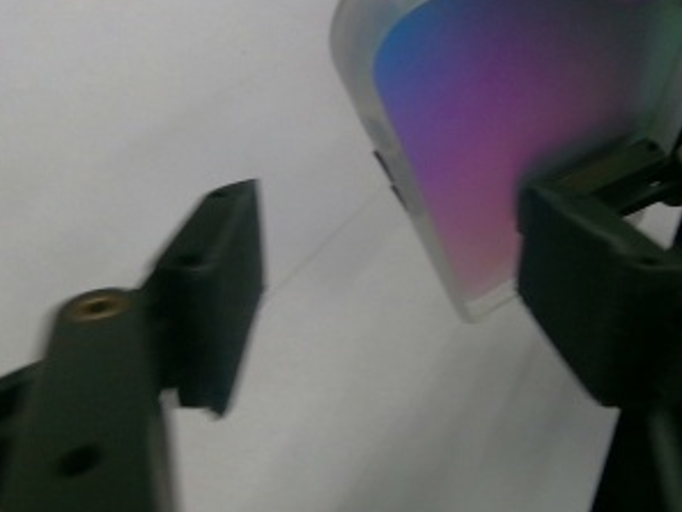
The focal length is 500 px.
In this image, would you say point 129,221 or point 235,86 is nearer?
point 129,221

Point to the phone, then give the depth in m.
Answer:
[515,134], 0.135 m

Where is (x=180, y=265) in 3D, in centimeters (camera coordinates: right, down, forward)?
(-2.7, 0.2, 8.4)

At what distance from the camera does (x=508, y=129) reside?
0.13 metres

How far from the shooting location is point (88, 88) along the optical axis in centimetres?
30.1

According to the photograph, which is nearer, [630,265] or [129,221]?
[630,265]

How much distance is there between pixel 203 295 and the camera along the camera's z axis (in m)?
0.08

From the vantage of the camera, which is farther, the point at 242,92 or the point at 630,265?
the point at 242,92

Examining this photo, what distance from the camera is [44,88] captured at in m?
0.29

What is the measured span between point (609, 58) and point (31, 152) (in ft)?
0.89

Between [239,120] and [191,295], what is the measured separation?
262 millimetres

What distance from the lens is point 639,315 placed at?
0.259 feet

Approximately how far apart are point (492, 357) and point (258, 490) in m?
0.15

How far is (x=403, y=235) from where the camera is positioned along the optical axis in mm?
316

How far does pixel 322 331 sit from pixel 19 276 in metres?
0.14

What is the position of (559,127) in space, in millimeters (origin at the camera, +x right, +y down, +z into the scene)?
(62, -37, 140)

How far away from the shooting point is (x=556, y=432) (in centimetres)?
27.5

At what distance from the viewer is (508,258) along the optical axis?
167mm
